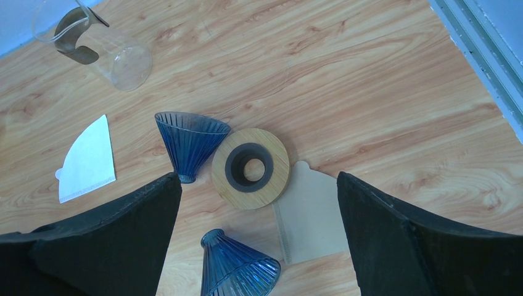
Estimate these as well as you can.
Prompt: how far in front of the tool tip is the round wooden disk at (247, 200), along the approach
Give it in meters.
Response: 0.069

